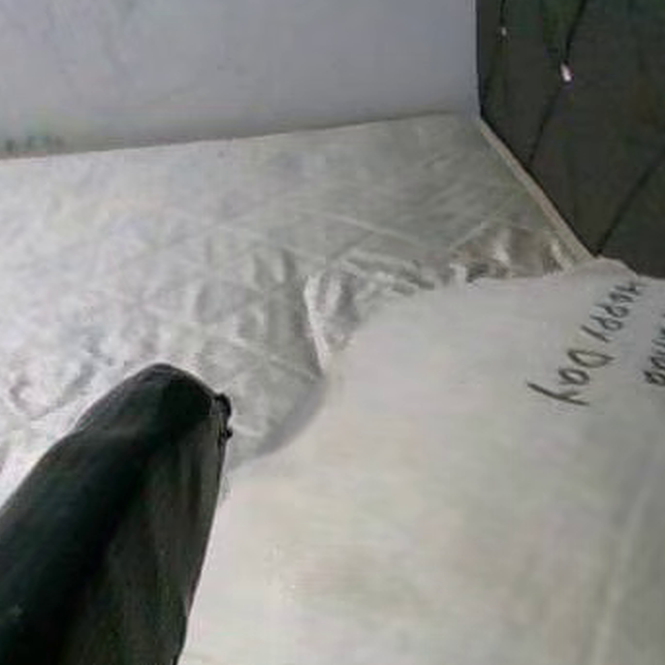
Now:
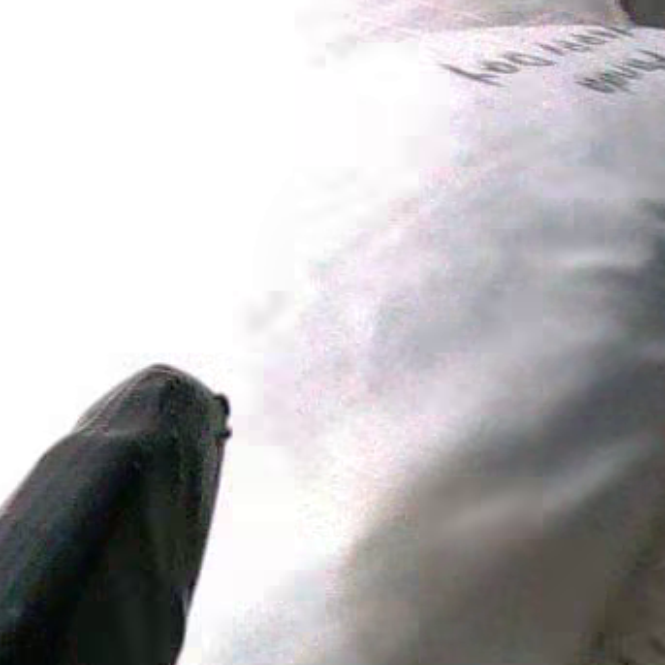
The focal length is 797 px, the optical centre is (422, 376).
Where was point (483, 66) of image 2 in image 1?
[560, 378]
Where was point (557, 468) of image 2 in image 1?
out of view
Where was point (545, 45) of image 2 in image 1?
[586, 328]
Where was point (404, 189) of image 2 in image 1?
[585, 566]
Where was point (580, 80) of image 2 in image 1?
[641, 375]
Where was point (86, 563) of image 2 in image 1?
on the gripper
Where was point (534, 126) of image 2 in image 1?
[641, 452]
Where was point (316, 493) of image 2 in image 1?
out of view
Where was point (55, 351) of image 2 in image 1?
out of view
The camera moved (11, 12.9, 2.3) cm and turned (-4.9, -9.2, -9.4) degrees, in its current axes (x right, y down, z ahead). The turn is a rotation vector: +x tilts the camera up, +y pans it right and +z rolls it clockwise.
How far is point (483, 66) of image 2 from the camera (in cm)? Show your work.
Match in image 1: (560, 378)
Lens distortion: small
Without the rotation = (560, 378) rotated by (4.9, 9.2, 9.4) degrees = (700, 343)
Disparity in y = 343 - 66 = 277 px
Pixels from centre = 343 - 376 = -33 px
Depth = (focal length · move down - pixels from centre · move ahead) / disparity = (797 · 12.9 - (-33) · 2.3) / 277 = (10281.3 - (-75.9)) / 277 = 10357.2 / 277 = 37.4 cm
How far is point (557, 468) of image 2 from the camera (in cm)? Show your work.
Match in image 1: out of view, so can't triangulate
Estimated depth ≈ 22.9 cm
